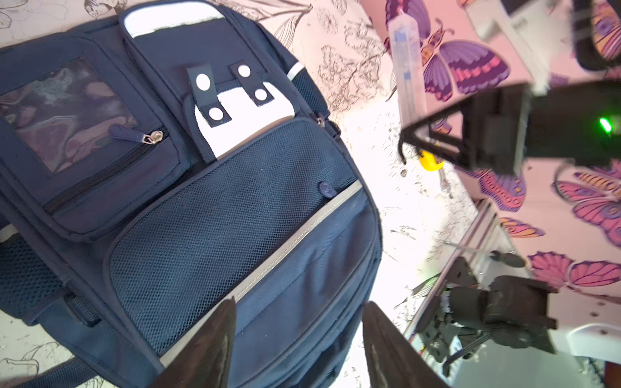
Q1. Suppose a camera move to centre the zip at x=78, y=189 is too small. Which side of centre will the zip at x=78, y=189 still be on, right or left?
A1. left

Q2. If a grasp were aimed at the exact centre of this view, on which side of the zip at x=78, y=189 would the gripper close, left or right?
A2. right

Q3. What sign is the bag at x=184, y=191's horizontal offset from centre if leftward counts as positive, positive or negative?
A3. positive

